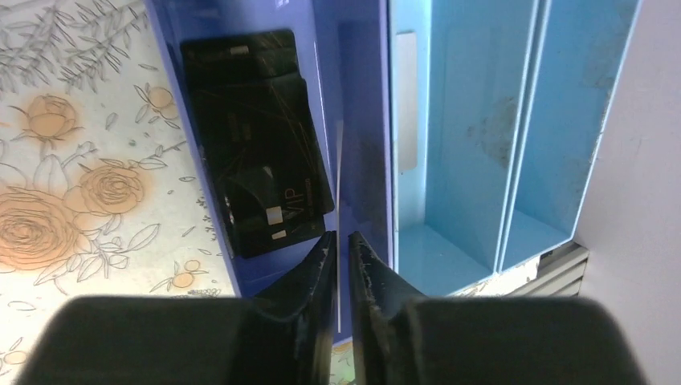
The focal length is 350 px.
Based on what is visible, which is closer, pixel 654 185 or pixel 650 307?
pixel 654 185

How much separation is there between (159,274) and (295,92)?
0.13 m

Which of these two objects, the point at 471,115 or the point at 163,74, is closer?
the point at 163,74

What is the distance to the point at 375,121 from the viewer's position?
142mm

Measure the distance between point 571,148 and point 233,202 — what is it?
21.1cm

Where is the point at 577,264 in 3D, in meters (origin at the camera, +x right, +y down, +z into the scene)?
(0.284, 0.083, 0.419)

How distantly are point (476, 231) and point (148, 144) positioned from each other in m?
0.19

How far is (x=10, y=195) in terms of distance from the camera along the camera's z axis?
0.507ft

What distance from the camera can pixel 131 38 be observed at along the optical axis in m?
0.15

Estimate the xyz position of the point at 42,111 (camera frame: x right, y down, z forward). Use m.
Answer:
(-0.130, -0.036, 0.147)

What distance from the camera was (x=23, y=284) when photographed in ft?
0.56

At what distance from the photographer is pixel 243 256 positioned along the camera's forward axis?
8.13 inches

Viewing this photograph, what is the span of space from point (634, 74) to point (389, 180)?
295mm

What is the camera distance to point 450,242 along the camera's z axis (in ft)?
0.80

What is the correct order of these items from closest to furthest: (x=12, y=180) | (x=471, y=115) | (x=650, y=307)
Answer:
(x=12, y=180) → (x=471, y=115) → (x=650, y=307)

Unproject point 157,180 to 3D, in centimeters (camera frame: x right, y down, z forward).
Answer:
(-9.6, -0.8, 17.9)

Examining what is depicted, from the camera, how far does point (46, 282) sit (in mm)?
175

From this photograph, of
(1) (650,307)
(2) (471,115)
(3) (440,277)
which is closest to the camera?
(2) (471,115)

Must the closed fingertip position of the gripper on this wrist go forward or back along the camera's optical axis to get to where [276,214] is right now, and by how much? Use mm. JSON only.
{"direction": "forward", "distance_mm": 52}

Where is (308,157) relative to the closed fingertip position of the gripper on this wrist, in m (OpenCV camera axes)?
(-0.019, -0.040, 0.045)

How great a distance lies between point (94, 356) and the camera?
3.0cm

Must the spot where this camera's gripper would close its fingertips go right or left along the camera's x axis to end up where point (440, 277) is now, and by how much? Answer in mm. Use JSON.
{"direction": "right", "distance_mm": 61}

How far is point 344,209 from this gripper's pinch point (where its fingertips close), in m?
0.06

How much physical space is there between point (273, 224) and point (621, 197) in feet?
1.17

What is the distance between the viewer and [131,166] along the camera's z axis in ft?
0.56

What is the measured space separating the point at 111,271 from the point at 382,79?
0.571 feet

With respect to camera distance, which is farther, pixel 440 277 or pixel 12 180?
pixel 440 277
